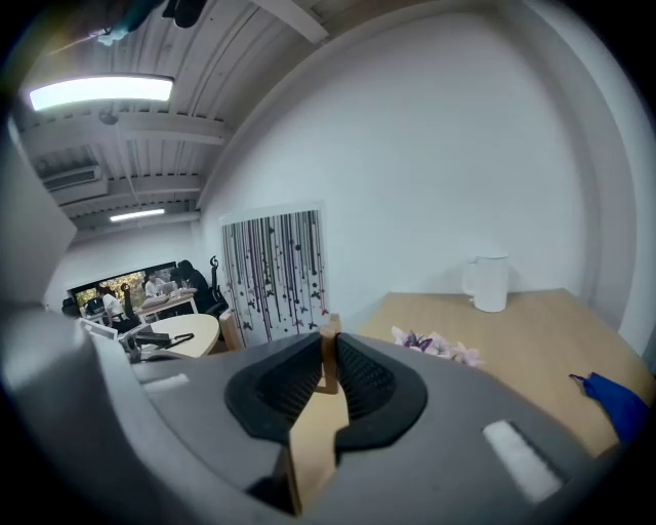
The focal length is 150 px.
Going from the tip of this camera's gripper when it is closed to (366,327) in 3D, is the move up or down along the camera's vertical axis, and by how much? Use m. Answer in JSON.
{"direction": "down", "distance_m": 0.227}

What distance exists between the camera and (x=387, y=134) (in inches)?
26.61

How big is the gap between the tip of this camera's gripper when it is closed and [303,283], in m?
0.037

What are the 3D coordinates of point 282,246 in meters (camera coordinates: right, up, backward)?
(-0.035, 0.009, -0.109)

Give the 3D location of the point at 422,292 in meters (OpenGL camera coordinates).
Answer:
(0.501, -0.187, -0.764)

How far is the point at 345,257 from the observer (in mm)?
1013

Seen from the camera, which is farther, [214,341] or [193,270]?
[193,270]

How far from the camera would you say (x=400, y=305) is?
2.324 feet

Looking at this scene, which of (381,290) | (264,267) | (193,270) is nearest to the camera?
(264,267)

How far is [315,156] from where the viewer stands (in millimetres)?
972

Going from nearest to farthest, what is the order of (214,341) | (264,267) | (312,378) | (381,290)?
(312,378) < (264,267) < (214,341) < (381,290)

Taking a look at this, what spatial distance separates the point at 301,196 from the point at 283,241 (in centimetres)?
112.5

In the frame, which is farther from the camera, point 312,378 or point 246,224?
point 246,224

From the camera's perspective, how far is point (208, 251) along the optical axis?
3108 mm

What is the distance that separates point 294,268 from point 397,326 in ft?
1.904

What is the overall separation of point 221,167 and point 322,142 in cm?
204.6

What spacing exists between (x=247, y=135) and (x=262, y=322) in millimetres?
2199

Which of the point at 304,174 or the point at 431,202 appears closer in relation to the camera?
the point at 431,202

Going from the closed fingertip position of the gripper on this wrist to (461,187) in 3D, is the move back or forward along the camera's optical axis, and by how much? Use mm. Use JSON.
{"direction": "forward", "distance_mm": 441}

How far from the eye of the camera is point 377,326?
58.0 cm

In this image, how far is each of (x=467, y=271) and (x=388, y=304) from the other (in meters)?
0.395

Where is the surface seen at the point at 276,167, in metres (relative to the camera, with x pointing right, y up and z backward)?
(-0.486, 0.807, -1.216)

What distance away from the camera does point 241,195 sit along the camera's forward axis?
5.429 feet

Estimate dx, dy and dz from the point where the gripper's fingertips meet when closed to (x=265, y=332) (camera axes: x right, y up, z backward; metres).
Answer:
(-0.046, -0.008, -0.008)

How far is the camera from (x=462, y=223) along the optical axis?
58.3cm

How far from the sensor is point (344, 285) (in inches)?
41.80

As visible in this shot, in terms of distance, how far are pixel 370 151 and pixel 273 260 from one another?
0.926 metres
